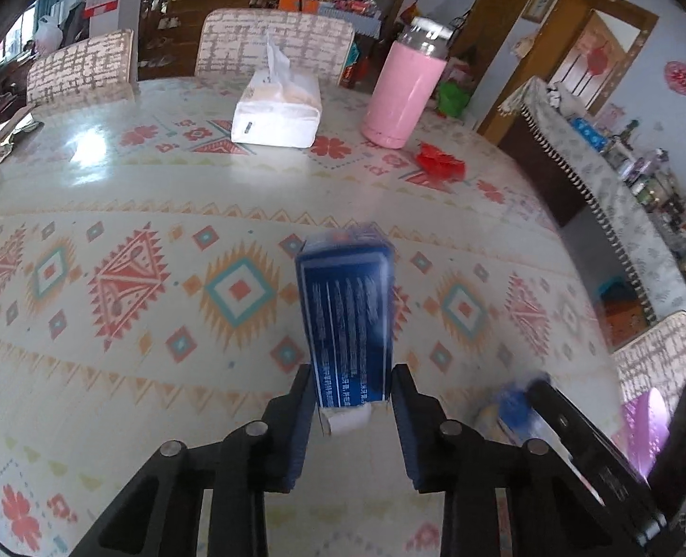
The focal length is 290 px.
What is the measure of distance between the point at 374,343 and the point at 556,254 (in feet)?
1.317

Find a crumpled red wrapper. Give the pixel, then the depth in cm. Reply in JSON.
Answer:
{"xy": [438, 161], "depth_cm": 34.6}

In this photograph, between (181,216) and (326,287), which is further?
(181,216)

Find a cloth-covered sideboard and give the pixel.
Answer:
[607,191]

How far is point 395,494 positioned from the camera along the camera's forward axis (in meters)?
0.143

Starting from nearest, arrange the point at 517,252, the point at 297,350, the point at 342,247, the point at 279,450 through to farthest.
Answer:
the point at 279,450
the point at 342,247
the point at 297,350
the point at 517,252

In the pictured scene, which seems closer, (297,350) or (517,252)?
(297,350)

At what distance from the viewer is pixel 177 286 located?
184mm

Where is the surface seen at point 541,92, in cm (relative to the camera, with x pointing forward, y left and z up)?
(104.8, -104.4, 103.4)

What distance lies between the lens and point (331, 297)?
0.339 feet

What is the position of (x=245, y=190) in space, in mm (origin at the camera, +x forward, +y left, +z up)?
(253, 91, 83)

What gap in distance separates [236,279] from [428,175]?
0.904 feet

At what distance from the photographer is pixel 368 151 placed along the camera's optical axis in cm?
34.5

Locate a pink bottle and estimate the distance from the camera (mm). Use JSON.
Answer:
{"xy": [404, 85], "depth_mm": 283}

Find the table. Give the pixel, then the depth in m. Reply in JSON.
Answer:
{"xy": [120, 209], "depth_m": 0.205}

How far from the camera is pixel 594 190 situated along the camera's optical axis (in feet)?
2.679

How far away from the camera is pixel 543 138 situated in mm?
1061

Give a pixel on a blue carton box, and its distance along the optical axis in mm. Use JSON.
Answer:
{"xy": [346, 314], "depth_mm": 106}

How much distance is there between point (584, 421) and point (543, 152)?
1465 millimetres

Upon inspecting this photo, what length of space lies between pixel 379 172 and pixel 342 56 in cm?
55.8

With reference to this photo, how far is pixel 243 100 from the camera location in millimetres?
248

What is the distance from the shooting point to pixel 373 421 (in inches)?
6.64

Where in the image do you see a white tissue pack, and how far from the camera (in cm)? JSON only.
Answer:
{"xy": [280, 110], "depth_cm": 26.3}
